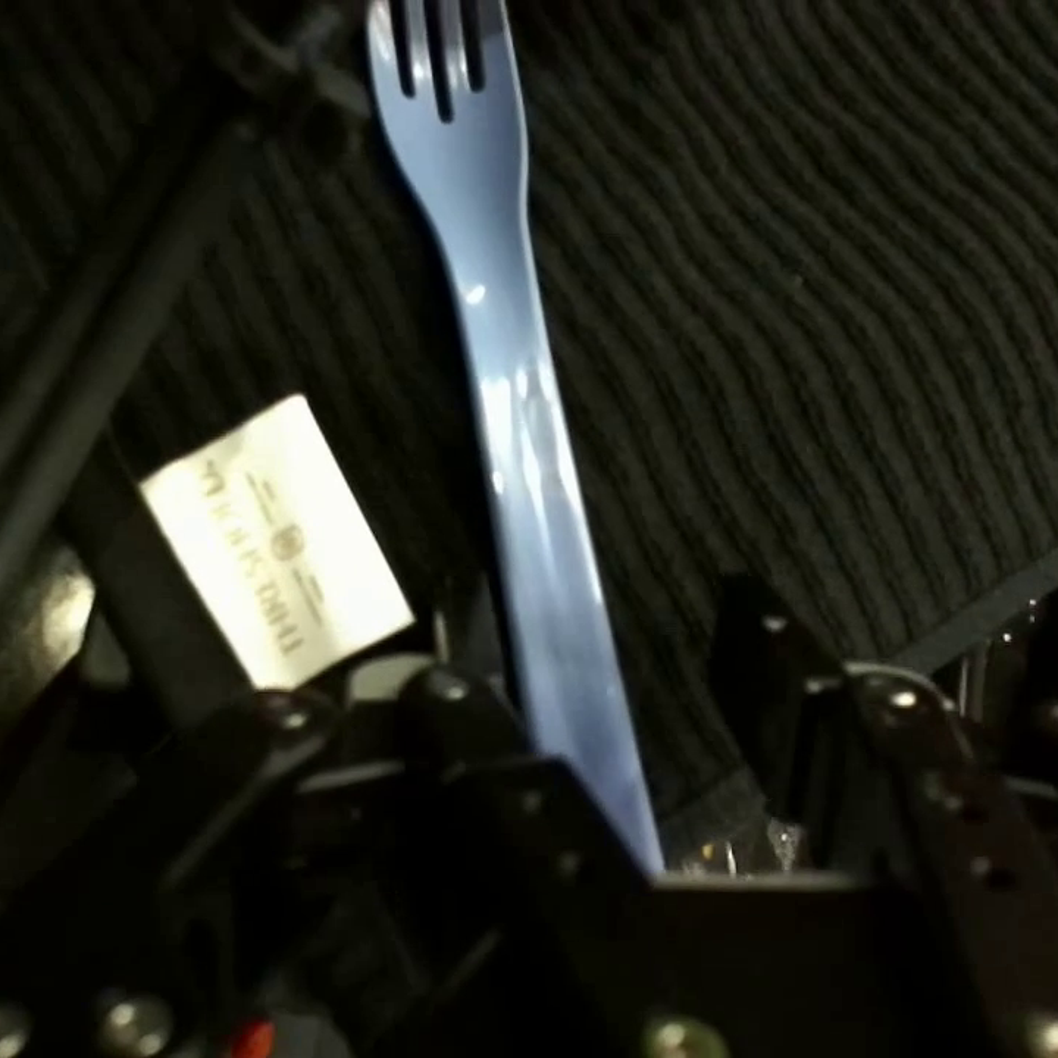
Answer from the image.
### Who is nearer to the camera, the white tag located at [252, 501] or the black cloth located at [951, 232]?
white tag

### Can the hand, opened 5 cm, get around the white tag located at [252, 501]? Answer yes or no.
yes

